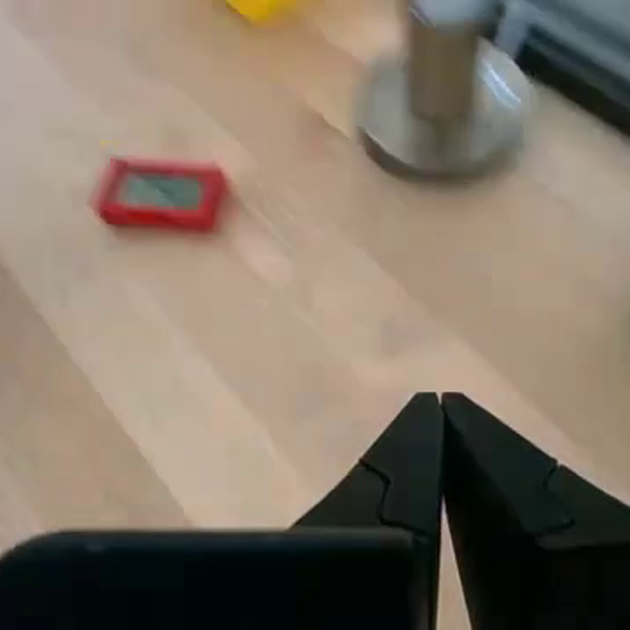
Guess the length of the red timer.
about 6.6 centimeters

